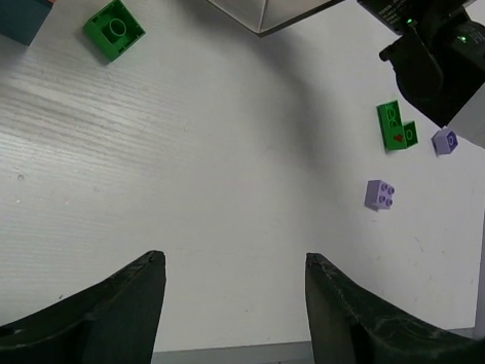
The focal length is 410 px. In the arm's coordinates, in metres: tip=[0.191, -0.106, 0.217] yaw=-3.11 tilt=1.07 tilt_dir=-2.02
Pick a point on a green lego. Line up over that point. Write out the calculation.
Green lego: at (113, 29)
Where the gripper would land: (68, 239)
Offset right in the picture ≈ 0.026 m
Offset up in the picture ≈ 0.164 m
Picture right, in the arm's axes = (cos(yaw), sin(yaw)) = (cos(-3.11), sin(-3.11)) = (-1.000, -0.032)
Picture up, in the arm's axes = (-sin(yaw), cos(yaw)) = (0.032, -1.000)
Move = offset right × picture right + offset up × picture up = 0.026 × (-1.000, -0.032) + 0.164 × (0.032, -1.000) = (-0.021, -0.165) m
Goal = tip + move = (0.191, -0.106) + (-0.021, -0.165) = (0.170, -0.271) m
Distance to move = √((-0.021)² + (-0.165)²) = 0.166 m
Lined up before moving (within 0.02 m)? 0.166 ≥ 0.02, so no
